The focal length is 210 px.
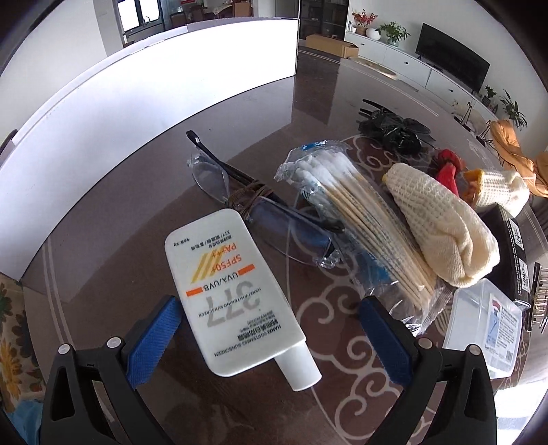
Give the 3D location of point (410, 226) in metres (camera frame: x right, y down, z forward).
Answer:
(0.091, -0.007, 0.113)

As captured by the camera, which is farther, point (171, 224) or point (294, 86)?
point (294, 86)

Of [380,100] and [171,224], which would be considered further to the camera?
[380,100]

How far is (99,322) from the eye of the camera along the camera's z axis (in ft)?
0.331

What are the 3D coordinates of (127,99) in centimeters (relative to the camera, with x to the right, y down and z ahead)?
(-12.4, -12.1, 12.4)

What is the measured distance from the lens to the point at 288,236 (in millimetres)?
129

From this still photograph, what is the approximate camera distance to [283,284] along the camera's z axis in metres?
0.116

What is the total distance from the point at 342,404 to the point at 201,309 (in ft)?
0.304

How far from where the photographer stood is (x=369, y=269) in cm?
11.1

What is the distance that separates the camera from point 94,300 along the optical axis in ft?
0.353

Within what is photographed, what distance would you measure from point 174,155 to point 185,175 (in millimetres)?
33

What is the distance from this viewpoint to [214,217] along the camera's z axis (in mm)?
114

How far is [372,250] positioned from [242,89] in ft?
0.783

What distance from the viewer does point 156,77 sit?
5.08 inches

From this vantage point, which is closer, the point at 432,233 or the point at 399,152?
the point at 432,233

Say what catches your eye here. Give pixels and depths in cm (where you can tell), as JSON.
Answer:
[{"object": "tall white-walled container", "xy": [144, 113], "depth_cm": 14.9}, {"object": "flat white sunscreen bottle", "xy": [229, 294], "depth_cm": 9.8}, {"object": "clear lidded plastic box", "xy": [486, 325]}, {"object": "cream knitted roll", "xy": [442, 229], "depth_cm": 8.9}]

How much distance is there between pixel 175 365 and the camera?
0.308 feet

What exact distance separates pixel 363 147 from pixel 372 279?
0.129 meters
